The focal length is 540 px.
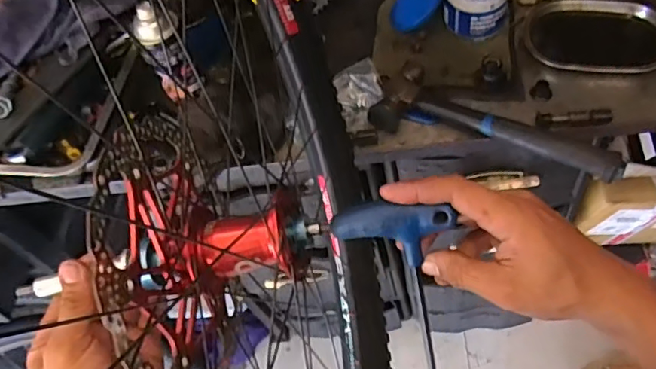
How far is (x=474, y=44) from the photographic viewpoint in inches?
32.62

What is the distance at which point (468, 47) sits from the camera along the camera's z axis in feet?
2.710

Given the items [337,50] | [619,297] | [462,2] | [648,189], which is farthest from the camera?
[648,189]

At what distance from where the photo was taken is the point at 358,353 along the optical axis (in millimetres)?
635

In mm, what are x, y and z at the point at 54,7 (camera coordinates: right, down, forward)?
(-376, -250, 827)

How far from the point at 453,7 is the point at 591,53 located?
1.359 ft

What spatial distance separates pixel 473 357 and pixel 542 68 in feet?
2.952

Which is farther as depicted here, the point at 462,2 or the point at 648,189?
the point at 648,189

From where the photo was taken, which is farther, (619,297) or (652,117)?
(652,117)

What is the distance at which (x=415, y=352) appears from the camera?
1408 mm

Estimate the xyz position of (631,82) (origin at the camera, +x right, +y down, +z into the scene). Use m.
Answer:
(0.454, -0.153, 0.752)

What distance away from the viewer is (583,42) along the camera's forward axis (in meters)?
1.047

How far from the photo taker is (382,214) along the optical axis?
14.38 inches

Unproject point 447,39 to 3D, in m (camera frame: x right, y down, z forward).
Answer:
(0.192, -0.230, 0.839)

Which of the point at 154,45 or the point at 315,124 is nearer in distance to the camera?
the point at 315,124

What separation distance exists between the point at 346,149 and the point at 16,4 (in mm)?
496

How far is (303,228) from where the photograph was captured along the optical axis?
0.386 metres

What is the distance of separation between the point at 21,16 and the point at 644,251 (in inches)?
53.79

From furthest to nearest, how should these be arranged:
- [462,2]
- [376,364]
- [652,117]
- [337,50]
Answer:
[337,50] > [462,2] > [652,117] > [376,364]

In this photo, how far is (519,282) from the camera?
330 millimetres

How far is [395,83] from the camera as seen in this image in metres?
0.798

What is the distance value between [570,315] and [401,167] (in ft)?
1.710

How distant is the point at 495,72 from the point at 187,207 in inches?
21.55
